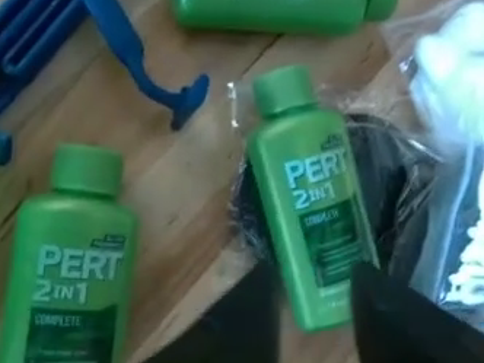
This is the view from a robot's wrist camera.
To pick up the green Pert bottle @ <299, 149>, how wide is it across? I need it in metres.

roughly 0.039 metres

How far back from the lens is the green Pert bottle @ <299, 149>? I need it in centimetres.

It's about 17.4 centimetres away.

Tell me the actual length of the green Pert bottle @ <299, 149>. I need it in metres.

0.099 metres.

